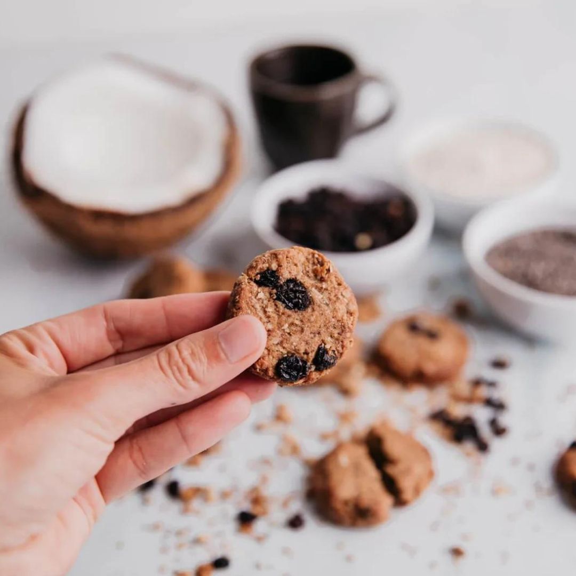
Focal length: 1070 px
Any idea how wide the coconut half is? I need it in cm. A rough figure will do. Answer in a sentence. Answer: I'd say 11 centimeters.
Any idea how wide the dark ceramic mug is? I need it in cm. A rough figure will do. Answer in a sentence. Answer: I'd say 9 centimeters.
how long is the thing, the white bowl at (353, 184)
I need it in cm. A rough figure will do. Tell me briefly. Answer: 10 centimeters end to end.
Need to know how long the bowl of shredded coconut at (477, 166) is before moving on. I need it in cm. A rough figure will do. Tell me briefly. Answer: close to 10 centimeters
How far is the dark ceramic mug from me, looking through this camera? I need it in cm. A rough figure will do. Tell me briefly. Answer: Estimated at 65 centimeters.
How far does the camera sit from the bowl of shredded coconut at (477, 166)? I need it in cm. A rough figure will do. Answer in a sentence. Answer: That's 67 centimeters.
